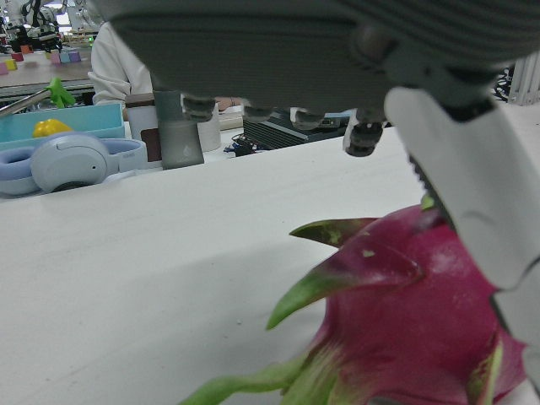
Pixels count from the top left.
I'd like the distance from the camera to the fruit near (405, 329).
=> around 16.2 cm
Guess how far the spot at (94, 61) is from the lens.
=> around 134.9 cm
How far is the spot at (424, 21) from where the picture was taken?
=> around 6.4 cm
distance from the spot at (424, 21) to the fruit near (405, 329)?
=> around 13.3 cm
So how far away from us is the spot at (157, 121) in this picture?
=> around 73.8 cm
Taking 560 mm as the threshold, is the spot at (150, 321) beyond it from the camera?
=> no
